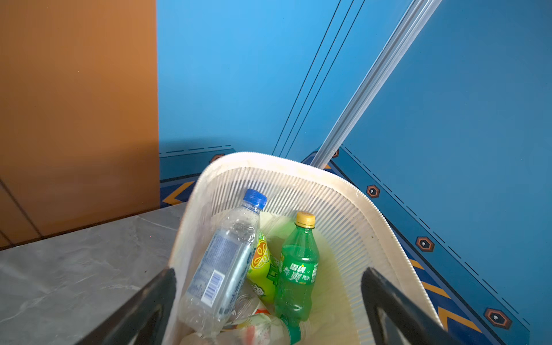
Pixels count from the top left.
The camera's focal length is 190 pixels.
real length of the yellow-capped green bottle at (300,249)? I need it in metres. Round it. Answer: Roughly 0.17 metres.
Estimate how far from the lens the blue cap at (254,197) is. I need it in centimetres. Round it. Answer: Roughly 27 centimetres.
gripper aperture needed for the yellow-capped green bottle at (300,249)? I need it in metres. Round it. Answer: Probably around 0.06 metres.
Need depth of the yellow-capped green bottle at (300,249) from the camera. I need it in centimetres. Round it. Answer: Depth: 29 centimetres.
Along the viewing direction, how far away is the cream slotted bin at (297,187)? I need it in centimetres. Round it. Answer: 29 centimetres from the camera.
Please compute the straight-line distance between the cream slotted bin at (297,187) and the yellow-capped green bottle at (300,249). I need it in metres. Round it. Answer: About 0.09 metres.
